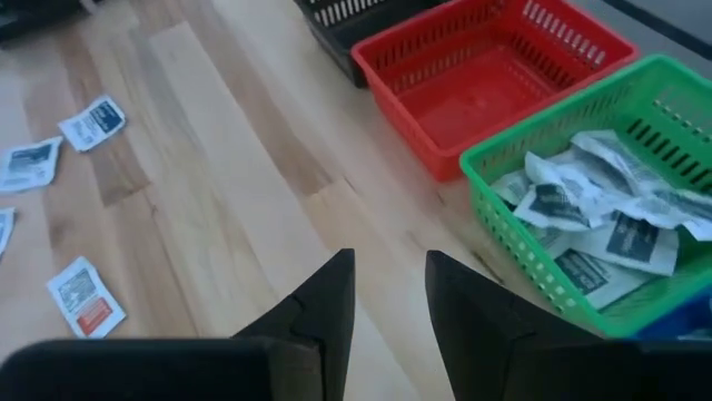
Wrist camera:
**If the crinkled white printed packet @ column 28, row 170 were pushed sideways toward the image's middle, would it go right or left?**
right

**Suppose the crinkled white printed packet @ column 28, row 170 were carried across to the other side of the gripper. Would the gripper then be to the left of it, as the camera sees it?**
yes

